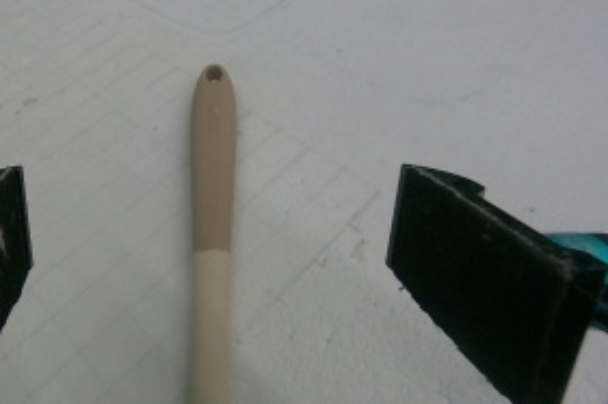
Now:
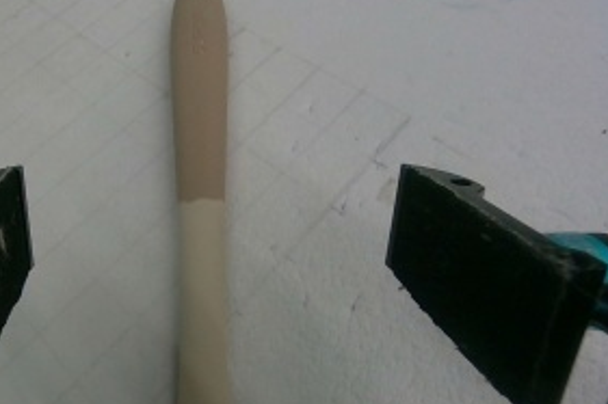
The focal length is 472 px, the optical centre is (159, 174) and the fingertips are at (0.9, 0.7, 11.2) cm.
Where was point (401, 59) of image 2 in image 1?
[376, 143]
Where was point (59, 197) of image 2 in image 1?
[96, 244]
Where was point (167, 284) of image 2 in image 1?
[183, 315]
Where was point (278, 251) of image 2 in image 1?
[271, 294]
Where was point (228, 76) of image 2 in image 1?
[236, 151]
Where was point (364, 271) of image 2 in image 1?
[338, 312]
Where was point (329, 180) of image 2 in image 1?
[314, 238]
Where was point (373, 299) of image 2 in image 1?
[344, 334]
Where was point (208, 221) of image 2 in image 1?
[219, 264]
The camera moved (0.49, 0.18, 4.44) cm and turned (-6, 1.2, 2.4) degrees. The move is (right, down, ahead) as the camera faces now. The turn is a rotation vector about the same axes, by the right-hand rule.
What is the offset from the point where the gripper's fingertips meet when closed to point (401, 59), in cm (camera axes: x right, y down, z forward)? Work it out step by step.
In image 1: (376, 143)
Lens distortion: small
Corrected for the turn = (376, 143) rotated by (6, -1.2, -2.4) degrees = (364, 84)
Parallax in x = 364 − 401 = -37 px
Pixels from centre = 364 − 159 = 205 px
Depth = (focal length × move right − pixels from centre × move ahead) / parallax = (472 × 0.49 − 205 × 4.44) / (-37) = (231.28 − 910.2) / (-37) = -678.92 / (-37) = 18.3 cm
Right of the camera = (x − centre x) × depth / focal length = (401 − 159) × 18.3 / 472 = 9.4 cm
Down from the camera = (y − centre y) × depth / focal length = (59 − 174) × 18.3 / 472 = -4.5 cm
Offset = (right, down, depth) − fingertips = (9.4, -4.5, 18.3) − (0.9, 0.7, 11.2) = (8.5, -5.2, 7.1) cm
Between the fingers? no
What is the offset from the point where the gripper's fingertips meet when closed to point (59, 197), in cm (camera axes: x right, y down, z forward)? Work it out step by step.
In image 1: (96, 244)
Lens distortion: small
Corrected for the turn = (96, 244) rotated by (6, -1.2, -2.4) degrees = (89, 197)
Parallax in x = 89 − 59 = 30 px
Pixels from centre = 89 − 159 = -70 px
Depth = (focal length × move right − pixels from centre × move ahead) / parallax = (472 × 0.49 − (-70) × 4.44) / 30 = (231.28 − (-310.8)) / 30 = 542.08 / 30 = 18.1 cm
Right of the camera = (x − centre x) × depth / focal length = (59 − 159) × 18.1 / 472 = -3.8 cm
Down from the camera = (y − centre y) × depth / focal length = (197 − 174) × 18.1 / 472 = 0.9 cm
Offset = (right, down, depth) − fingertips = (-3.8, 0.9, 18.1) − (0.9, 0.7, 11.2) = (-4.7, 0.2, 6.9) cm
Between the fingers? no
